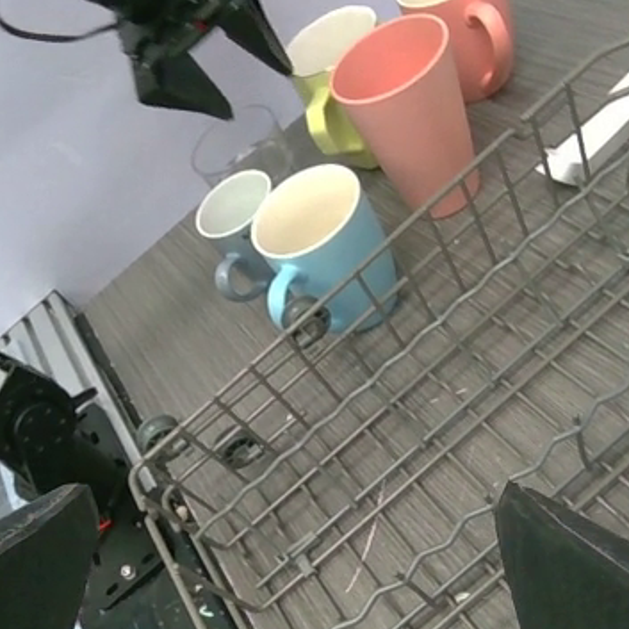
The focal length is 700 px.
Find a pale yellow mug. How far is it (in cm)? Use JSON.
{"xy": [323, 40], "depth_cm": 57.0}
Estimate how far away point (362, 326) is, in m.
0.524
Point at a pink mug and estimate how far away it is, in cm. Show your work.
Position in the image: (394, 111)
Edge pixels: (371, 33), (462, 169)
Span in pixels = √((462 - 371)² + (169 - 33)²) = 164 px
Real span ≈ 11.7 cm
Depth = focal length · real span / span in pixels = 700 · 11.7 / 164 = 49.9 cm
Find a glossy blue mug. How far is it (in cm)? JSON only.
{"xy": [310, 218], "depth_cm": 50.3}
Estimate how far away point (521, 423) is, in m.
0.430
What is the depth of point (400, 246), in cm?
56.0
